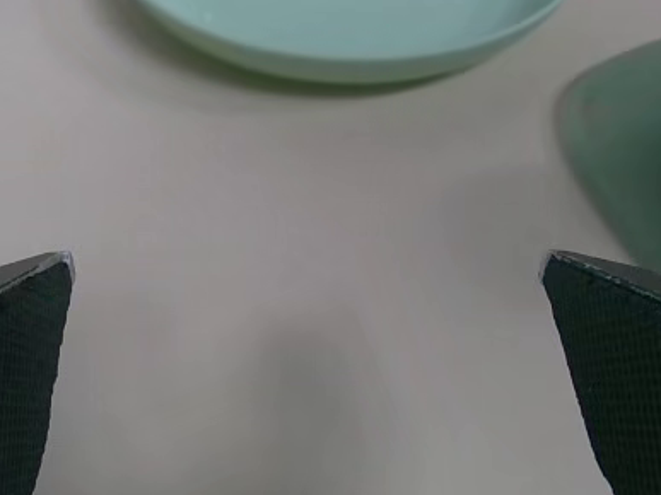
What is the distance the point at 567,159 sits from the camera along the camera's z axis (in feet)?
0.738

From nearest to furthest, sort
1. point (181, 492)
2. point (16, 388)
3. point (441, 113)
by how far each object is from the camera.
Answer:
1. point (16, 388)
2. point (181, 492)
3. point (441, 113)

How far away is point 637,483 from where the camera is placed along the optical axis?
8.4 centimetres

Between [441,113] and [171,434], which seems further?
[441,113]

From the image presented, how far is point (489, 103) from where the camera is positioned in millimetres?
242

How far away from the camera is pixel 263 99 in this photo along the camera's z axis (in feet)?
0.771

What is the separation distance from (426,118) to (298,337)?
0.100 meters

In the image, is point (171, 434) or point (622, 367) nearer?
point (622, 367)

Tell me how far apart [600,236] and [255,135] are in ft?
0.358

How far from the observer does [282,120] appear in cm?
22.9

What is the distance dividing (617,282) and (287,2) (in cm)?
21.5

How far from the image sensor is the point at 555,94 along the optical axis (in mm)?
246

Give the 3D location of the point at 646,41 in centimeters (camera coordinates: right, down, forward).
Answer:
(12.1, -8.0, 27.0)

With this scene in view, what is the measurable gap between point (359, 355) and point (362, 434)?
22mm

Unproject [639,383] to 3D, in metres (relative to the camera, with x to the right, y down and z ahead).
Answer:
(0.036, 0.016, 0.084)

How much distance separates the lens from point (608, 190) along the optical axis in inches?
8.52

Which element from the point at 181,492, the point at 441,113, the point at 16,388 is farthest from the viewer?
the point at 441,113

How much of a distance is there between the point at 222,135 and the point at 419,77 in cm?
7.2

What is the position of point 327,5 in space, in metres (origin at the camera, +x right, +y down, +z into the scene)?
(-0.001, -0.098, 0.270)

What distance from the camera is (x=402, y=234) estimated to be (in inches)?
7.85

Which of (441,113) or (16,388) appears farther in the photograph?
(441,113)

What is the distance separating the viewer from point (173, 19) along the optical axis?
23.0 centimetres

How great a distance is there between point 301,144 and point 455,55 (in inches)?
2.39
